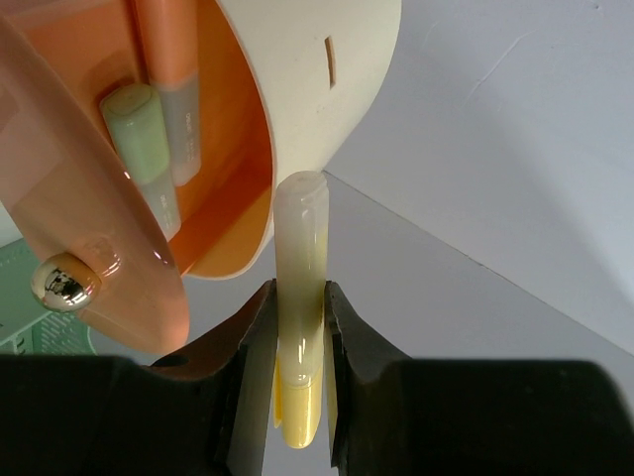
depth from camera for the insert at <99, 229>
(Unit: centimeters) Round it. Answer in JSON.
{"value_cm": 12}

Given pixel <462, 299> and the yellow highlighter at <300, 248>, return the one closer to the camera. Answer in JSON.
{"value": "yellow highlighter at <300, 248>"}

Can you estimate how far the insert at <99, 229> is from the green highlighter at <140, 119> in centimeters? Round it. Answer in JSON.
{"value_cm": 5}

Figure out whether pixel <465, 214> or the green highlighter at <140, 119> is nearer the camera. Answer in JSON.
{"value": "green highlighter at <140, 119>"}

